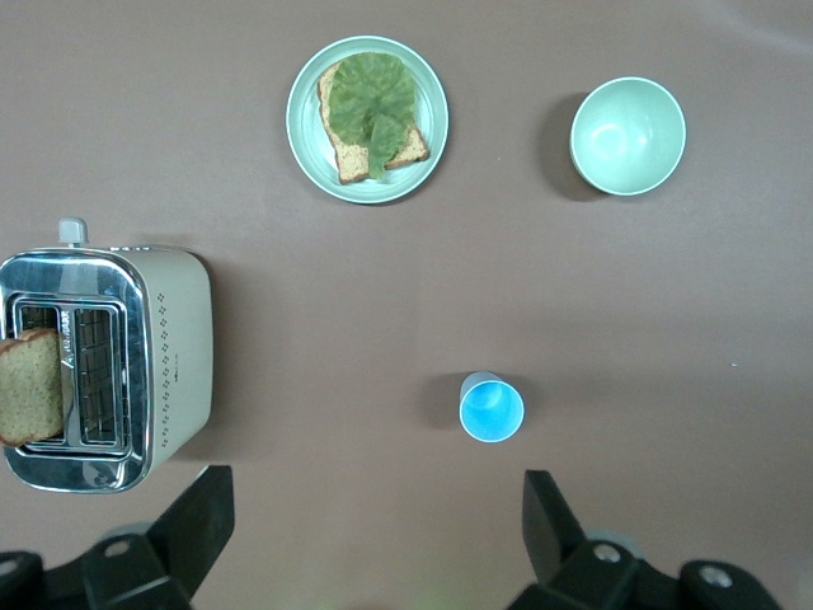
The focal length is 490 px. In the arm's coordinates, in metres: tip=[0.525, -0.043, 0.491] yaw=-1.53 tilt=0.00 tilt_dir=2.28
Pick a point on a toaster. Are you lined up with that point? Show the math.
Toaster: pixel (128, 310)
Where the gripper would land: (404, 323)
Offset right in the picture ≈ -0.267 m
Offset up in the picture ≈ 0.038 m
Picture right, in the arm's axes = (cos(yaw), sin(yaw)) = (cos(-1.53), sin(-1.53)) = (0.041, -0.999)
Picture up, in the arm's axes = (-sin(yaw), cos(yaw)) = (0.999, 0.041)
Move = offset right · picture right + offset up · picture up = -0.267 · (0.041, -0.999) + 0.038 · (0.999, 0.041) = (0.027, 0.268) m
Goal = tip + move = (0.525, -0.043) + (0.027, 0.268) = (0.552, 0.225) m
Distance to move = √(0.027² + 0.268²) = 0.269 m
Lined up (within 0.02 m)? 0.269 ≥ 0.02, so no
